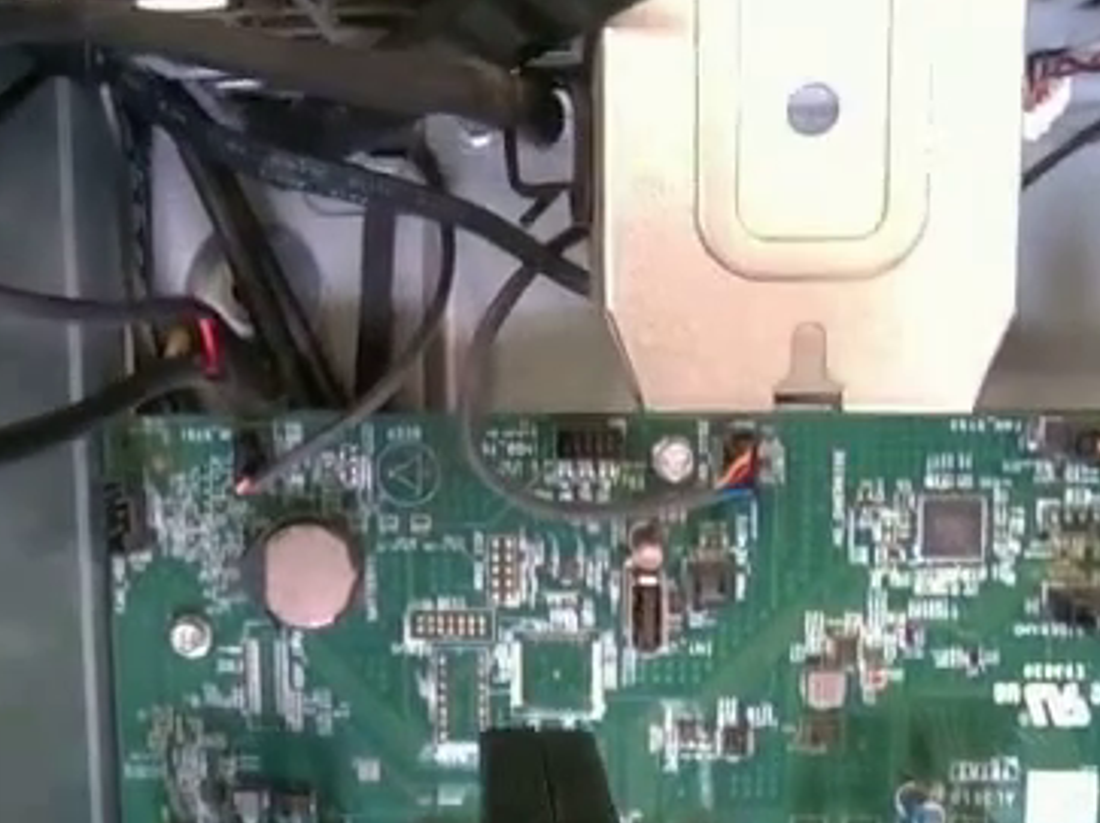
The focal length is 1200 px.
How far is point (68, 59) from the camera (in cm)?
18.7
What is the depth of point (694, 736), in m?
0.231
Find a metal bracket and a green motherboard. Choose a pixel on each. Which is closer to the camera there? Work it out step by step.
Metal bracket: at (812, 89), depth ≈ 13.7 cm
Green motherboard: at (919, 645), depth ≈ 22.5 cm
Compare the depths: 13.7 < 22.5
Closer to the camera: metal bracket
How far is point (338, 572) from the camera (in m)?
0.229
